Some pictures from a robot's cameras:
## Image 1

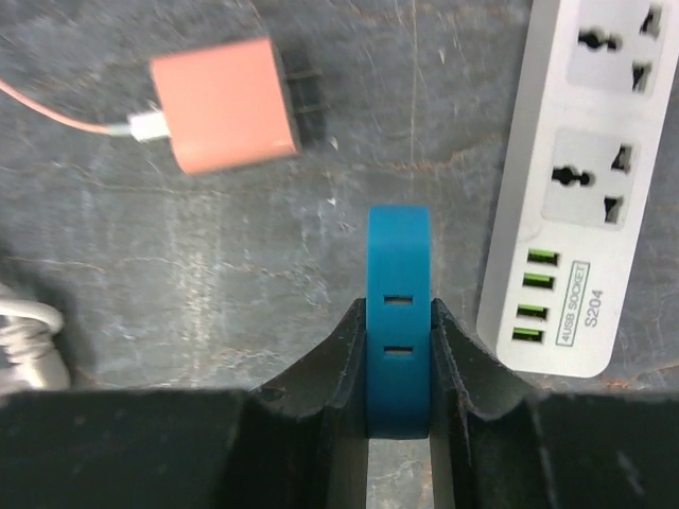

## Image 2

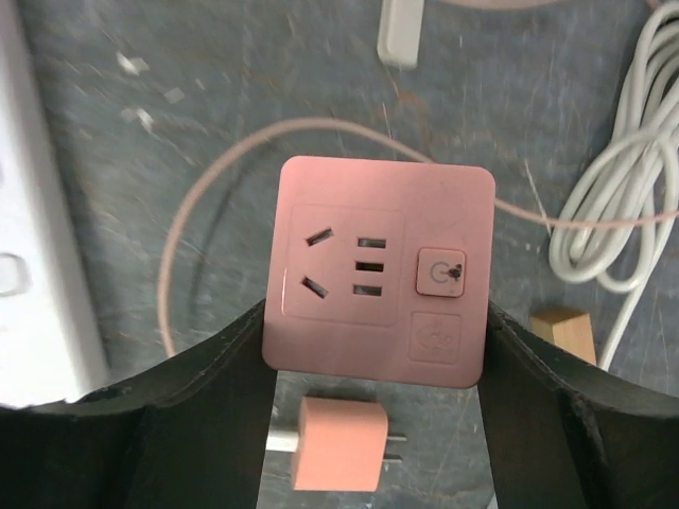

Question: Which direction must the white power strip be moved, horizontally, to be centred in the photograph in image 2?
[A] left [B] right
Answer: [B] right

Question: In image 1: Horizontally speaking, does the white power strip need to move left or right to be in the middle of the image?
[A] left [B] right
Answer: [A] left

